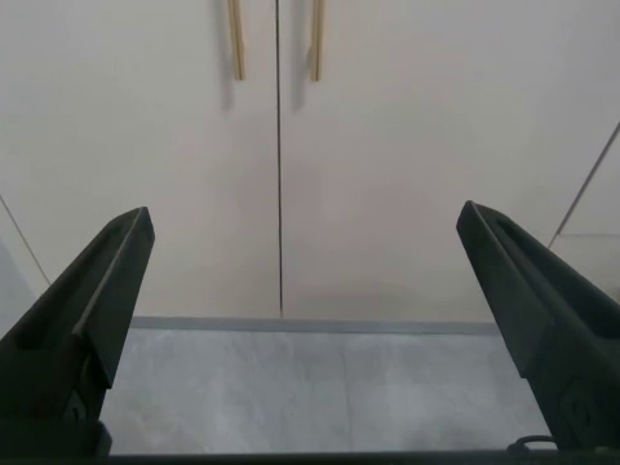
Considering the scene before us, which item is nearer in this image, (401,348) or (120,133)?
(120,133)

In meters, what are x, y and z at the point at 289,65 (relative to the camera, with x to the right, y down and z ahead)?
(-0.023, -0.183, 0.455)

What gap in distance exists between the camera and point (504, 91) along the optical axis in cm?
49.3

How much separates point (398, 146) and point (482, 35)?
0.146 metres

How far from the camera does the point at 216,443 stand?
2.238ft

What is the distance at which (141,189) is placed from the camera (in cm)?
54.7

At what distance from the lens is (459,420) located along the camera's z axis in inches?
28.99

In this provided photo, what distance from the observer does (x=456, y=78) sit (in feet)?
1.568

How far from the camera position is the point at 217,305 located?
2.337ft

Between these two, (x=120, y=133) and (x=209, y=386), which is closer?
(x=120, y=133)

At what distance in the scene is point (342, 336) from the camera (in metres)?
0.848

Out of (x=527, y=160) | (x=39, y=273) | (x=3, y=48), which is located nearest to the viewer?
(x=3, y=48)

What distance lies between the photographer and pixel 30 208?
1.814 ft

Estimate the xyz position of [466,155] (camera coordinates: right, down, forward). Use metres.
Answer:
(0.197, -0.098, 0.545)

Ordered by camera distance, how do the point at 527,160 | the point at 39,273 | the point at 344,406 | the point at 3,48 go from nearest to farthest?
the point at 3,48 → the point at 527,160 → the point at 39,273 → the point at 344,406

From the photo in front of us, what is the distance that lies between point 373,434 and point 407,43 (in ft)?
1.973

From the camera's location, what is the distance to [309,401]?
29.33 inches

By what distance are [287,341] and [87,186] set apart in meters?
0.479

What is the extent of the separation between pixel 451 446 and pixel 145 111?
70.3cm

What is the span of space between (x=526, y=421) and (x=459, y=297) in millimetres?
251

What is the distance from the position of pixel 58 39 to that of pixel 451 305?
691 millimetres

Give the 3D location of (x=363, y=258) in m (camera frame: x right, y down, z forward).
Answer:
(0.081, 0.041, 0.658)

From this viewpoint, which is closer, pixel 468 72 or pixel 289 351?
pixel 468 72
